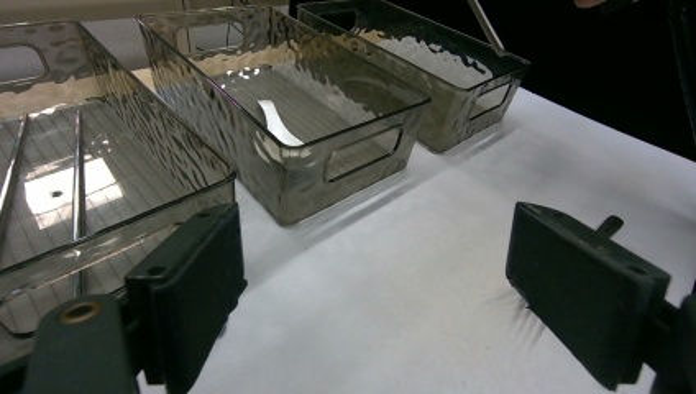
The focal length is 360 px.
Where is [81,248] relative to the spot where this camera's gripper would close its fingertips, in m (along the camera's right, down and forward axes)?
(-0.125, 0.015, 0.039)

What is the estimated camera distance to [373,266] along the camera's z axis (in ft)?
0.86

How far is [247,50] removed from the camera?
17.49 inches

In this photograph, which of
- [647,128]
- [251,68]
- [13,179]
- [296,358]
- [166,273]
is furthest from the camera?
[647,128]

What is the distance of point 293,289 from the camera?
237 millimetres

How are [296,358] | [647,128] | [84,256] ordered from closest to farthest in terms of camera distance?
[84,256] → [296,358] → [647,128]

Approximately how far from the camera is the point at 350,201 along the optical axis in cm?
30.8

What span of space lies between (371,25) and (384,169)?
0.34m

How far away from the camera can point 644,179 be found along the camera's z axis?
0.41 meters

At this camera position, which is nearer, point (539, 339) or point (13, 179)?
point (539, 339)

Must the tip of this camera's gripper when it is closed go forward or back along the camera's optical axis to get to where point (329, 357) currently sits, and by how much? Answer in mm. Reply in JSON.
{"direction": "forward", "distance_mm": 95}

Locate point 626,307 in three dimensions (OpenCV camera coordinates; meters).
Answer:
(0.050, 0.020, 0.064)

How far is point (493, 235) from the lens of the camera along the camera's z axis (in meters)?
0.30

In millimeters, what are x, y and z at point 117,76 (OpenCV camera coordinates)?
(-187, -98, 287)

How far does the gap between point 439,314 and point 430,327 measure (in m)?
0.01

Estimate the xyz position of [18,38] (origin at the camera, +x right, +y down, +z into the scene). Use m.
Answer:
(-0.271, -0.131, 0.292)

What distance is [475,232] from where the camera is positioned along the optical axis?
304 mm

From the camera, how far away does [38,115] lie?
0.33m

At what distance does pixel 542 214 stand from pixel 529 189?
30.7 centimetres

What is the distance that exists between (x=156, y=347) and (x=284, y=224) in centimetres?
21.0

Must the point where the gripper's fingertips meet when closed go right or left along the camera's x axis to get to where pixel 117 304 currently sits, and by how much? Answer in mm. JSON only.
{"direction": "left", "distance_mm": 50}

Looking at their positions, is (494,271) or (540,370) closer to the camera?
(540,370)

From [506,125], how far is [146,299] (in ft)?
1.55

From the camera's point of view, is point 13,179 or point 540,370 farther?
point 13,179

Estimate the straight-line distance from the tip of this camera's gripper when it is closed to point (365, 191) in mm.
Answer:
208

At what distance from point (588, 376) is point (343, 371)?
0.15m

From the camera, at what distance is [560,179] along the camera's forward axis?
15.07 inches
